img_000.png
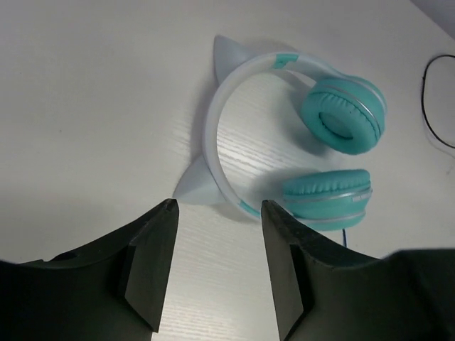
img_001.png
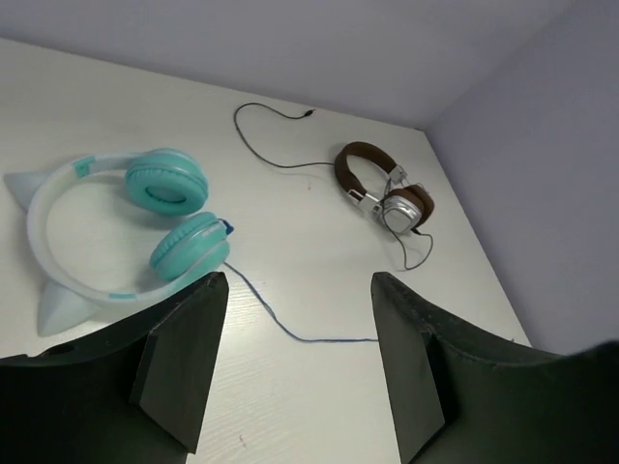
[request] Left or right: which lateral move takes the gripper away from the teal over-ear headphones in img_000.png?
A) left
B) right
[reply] A
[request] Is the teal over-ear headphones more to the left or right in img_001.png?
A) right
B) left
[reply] B
